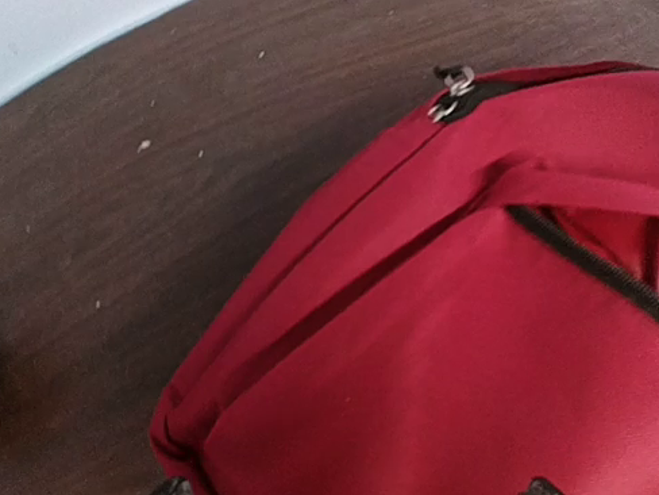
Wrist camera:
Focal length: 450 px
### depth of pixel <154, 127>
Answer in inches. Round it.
15 in

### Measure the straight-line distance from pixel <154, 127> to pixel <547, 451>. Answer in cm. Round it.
37 cm

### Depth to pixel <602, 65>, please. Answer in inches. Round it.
9 in

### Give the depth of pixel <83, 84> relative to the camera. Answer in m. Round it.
0.40 m

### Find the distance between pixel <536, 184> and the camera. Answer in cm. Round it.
17 cm

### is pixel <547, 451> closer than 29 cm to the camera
yep

